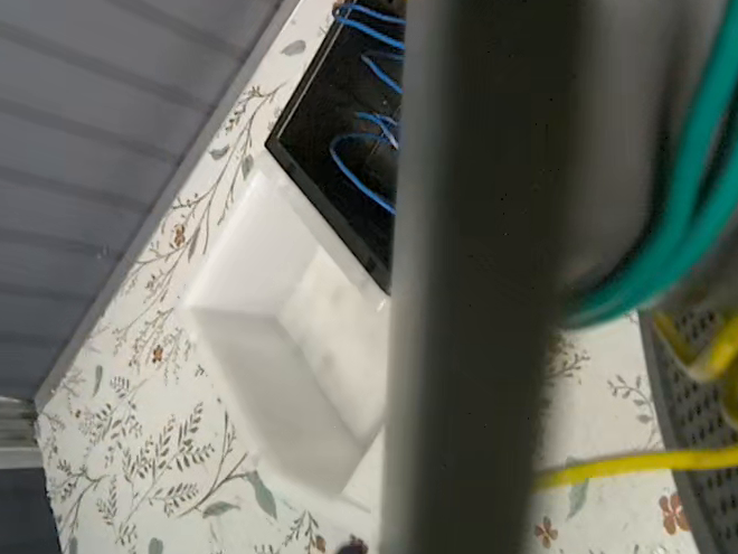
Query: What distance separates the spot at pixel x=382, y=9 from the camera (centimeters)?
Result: 42.0 centimeters or so.
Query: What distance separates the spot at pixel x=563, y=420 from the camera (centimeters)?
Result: 39.9 centimeters or so.
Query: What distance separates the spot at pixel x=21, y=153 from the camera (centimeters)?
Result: 62.0 centimeters or so.
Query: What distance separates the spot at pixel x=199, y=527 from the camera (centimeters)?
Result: 58.0 centimeters or so.
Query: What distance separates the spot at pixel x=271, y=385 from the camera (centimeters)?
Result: 48.3 centimeters or so.
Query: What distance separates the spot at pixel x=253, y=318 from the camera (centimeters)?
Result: 53.1 centimeters or so.
